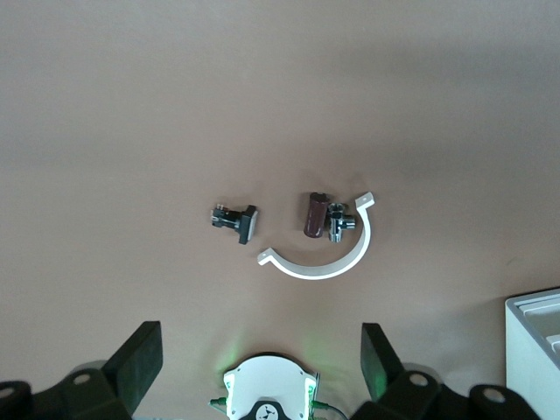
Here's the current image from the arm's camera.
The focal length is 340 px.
> i need the depth for point (505, 165)
0.460 meters
> Which object lies further away from the lens, the cabinet at (535, 341) or point (234, 347)?
point (234, 347)
> How far does the camera sit from point (339, 322)?
0.616 meters
> How far back is point (237, 204) relative to point (124, 26), as seen by the camera?
0.113 meters
> Estimate the distance that separates point (124, 26) and the cabinet at (535, 341).
0.692 meters
> Is point (18, 262) out past 0.3 meters from the camera?
yes
